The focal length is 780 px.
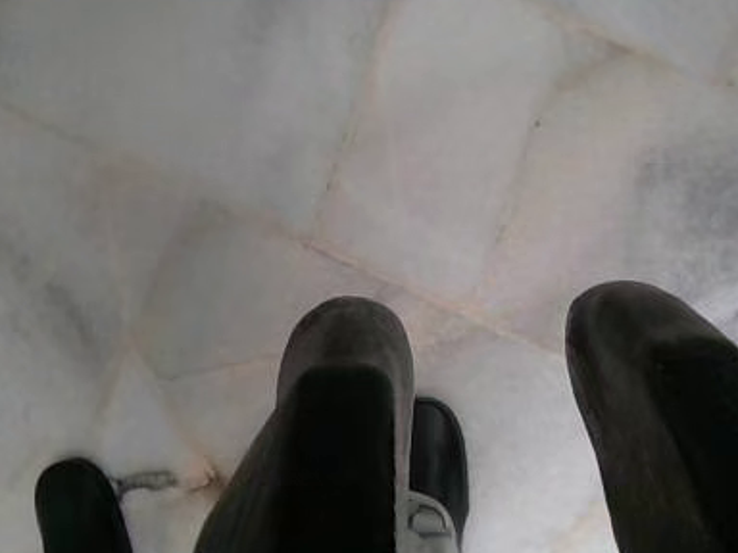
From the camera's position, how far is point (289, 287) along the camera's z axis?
0.66m

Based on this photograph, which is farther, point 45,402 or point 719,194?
point 45,402

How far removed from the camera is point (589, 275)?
0.62 meters

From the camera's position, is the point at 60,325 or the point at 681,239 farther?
the point at 60,325

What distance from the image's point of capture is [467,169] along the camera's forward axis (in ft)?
2.11

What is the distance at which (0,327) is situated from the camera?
0.70 metres

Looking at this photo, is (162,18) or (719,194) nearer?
(719,194)

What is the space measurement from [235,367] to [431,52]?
0.31m

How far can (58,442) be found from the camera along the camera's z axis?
0.69m

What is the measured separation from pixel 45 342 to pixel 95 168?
0.16 meters

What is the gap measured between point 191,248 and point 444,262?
0.723 feet

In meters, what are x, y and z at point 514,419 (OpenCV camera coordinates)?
(0.119, 0.118, 0.625)

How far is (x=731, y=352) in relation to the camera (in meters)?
0.09

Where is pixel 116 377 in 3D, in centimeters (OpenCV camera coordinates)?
(-22.0, 8.9, 68.4)

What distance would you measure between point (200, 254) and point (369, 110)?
0.627 feet

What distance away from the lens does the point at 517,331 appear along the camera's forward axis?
0.63m

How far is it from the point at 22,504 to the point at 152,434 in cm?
13.8

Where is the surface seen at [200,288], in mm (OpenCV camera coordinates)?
(-144, 12, 676)

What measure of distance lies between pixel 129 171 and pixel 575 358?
640 mm

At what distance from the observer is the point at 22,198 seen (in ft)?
2.33

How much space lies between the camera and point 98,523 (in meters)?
0.66
